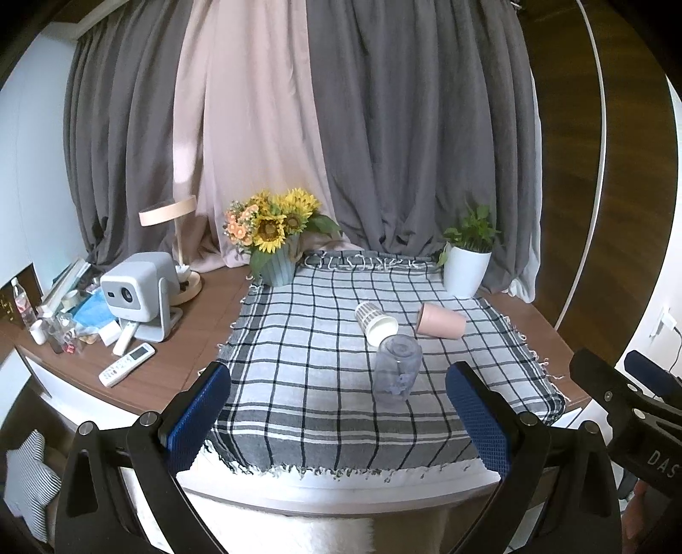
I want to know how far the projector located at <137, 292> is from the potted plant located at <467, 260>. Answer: Straight line: 32.0 inches.
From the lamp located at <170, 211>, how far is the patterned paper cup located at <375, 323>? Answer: Approximately 22.3 inches.
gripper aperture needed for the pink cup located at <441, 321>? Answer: That'd be about 2.7 inches.
